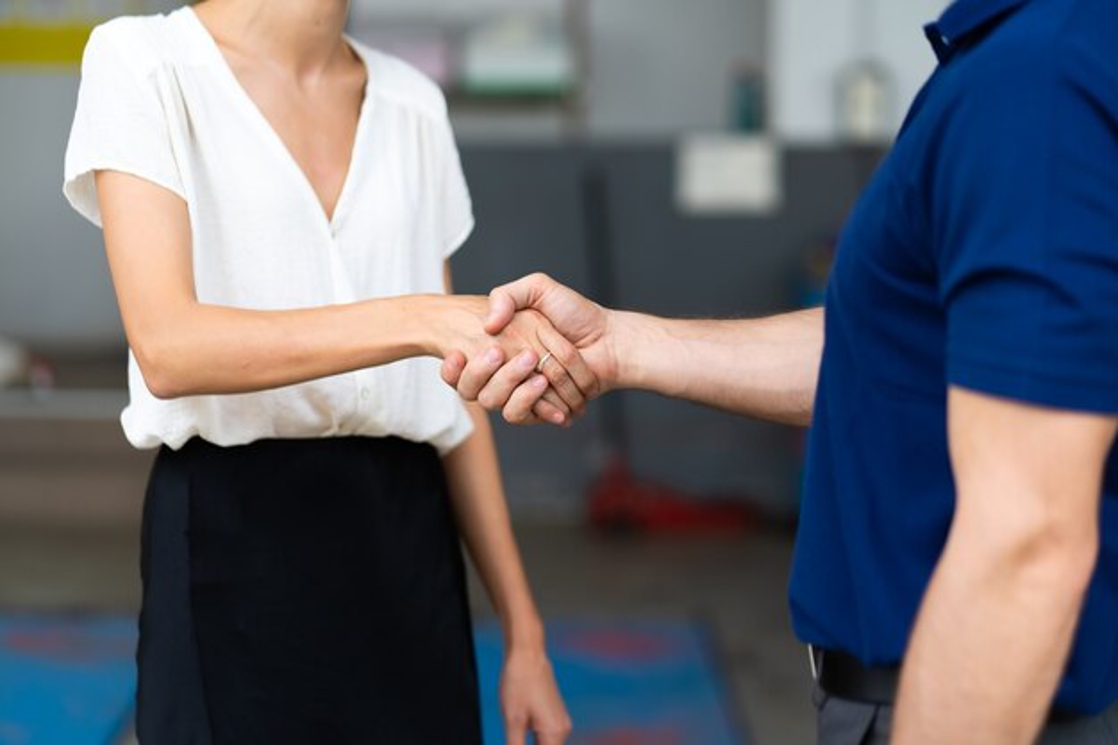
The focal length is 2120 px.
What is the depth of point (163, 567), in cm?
215.6
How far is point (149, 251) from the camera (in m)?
2.039
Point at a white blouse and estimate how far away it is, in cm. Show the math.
Location: (279, 222)
Endpoints: (118, 18), (450, 447)
Span in the image = √((450 - 118)² + (447 - 18)²) = 542 px
Actual span ≈ 54.9 cm
Depth = focal length · actual span / span in the image = 2120 · 54.9 / 542 = 214.7 cm
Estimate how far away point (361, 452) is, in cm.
221.8
